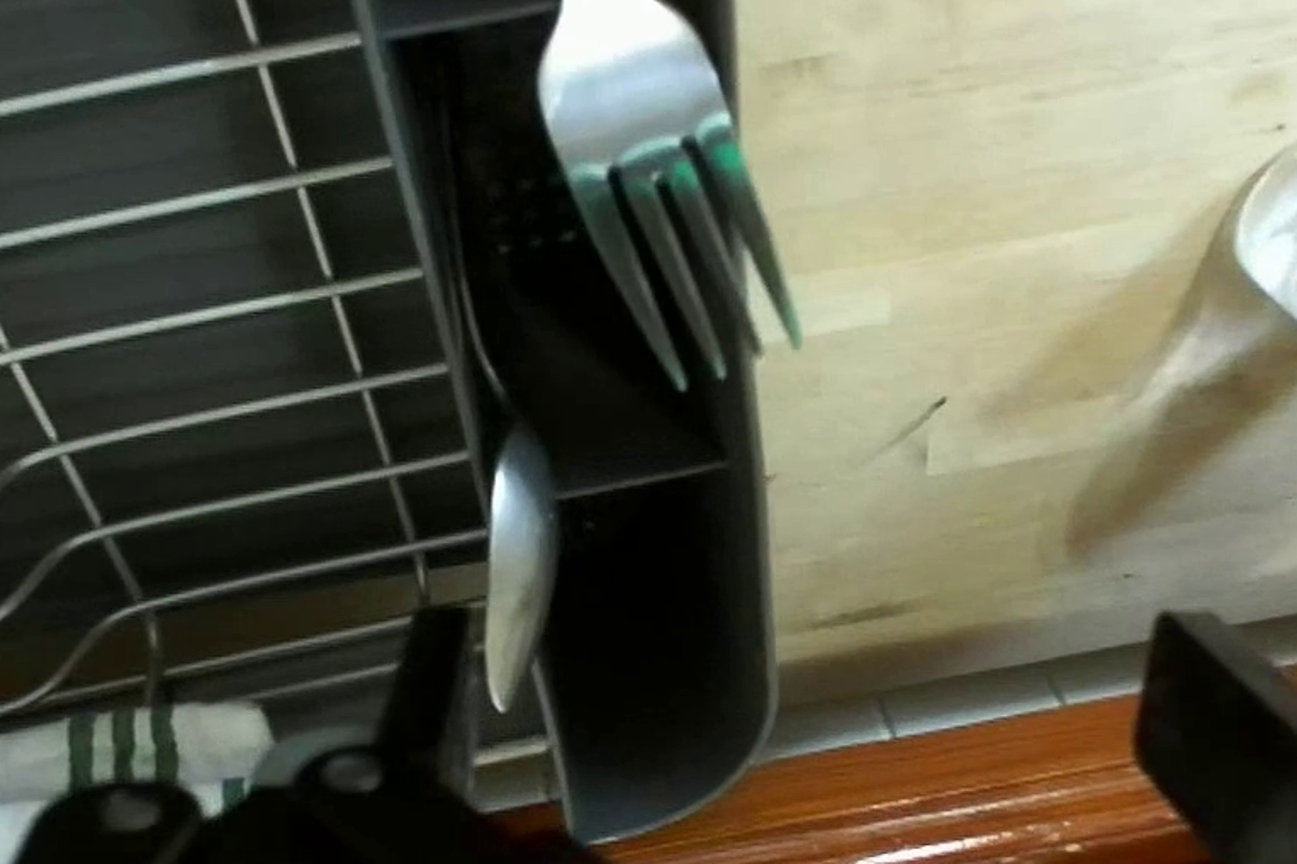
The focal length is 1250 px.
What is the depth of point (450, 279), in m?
0.218
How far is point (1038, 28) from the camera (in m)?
0.357
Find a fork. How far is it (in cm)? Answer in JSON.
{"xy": [637, 116], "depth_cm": 19.0}
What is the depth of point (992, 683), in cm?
53.5
